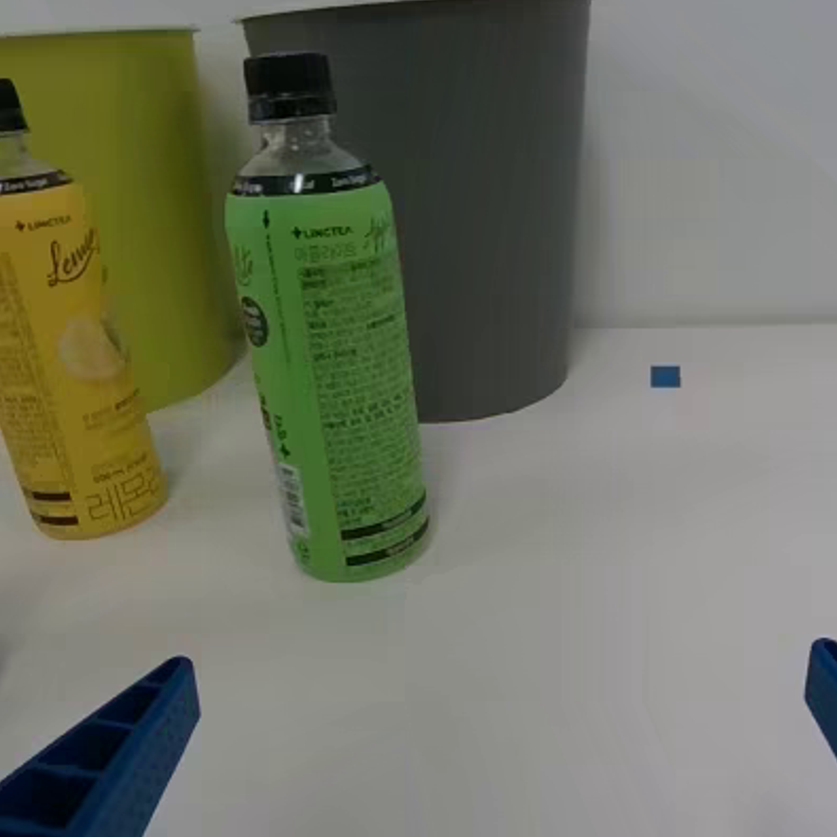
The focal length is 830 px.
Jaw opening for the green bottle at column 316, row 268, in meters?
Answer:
It measures about 0.060 meters.
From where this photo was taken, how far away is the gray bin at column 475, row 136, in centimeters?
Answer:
It's roughly 42.7 centimeters from the lens.
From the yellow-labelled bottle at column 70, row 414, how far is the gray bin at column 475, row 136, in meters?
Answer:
I'd say 0.238 meters.
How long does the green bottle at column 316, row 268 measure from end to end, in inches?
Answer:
I'd put the green bottle at column 316, row 268 at 8.1 inches.
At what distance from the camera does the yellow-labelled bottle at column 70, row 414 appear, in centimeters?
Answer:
The depth is 37.6 centimeters.
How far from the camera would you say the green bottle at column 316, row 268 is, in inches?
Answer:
It's about 11.7 inches away.
